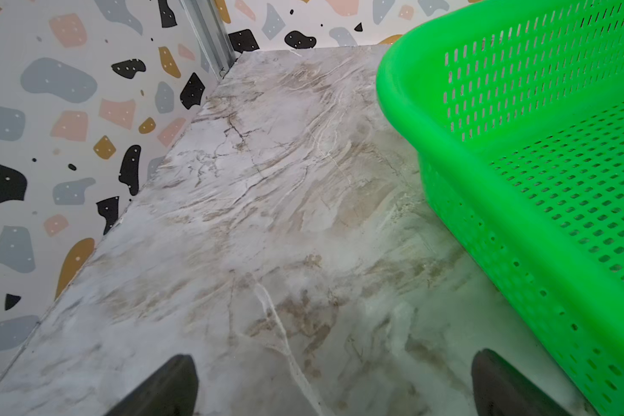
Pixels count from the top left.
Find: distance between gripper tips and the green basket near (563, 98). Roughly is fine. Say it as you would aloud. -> twenty-eight centimetres
